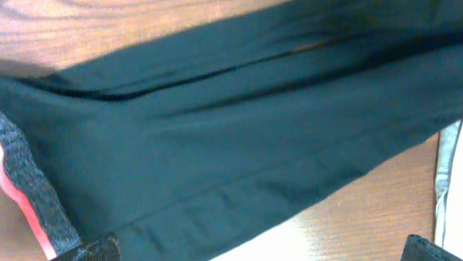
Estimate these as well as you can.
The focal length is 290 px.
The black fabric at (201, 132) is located 25.4 cm from the end effector's fingertips.
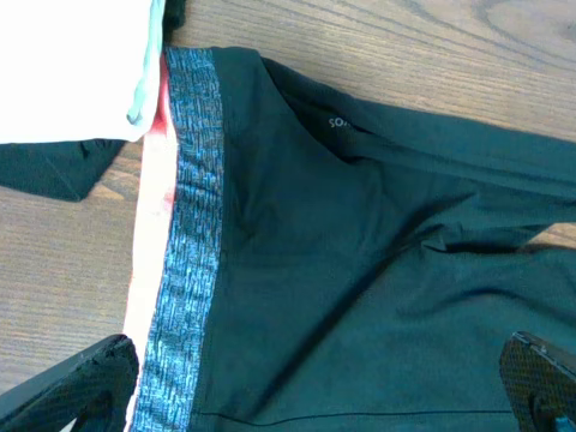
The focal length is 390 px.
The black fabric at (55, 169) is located 27.0 cm from the end effector's fingertips.
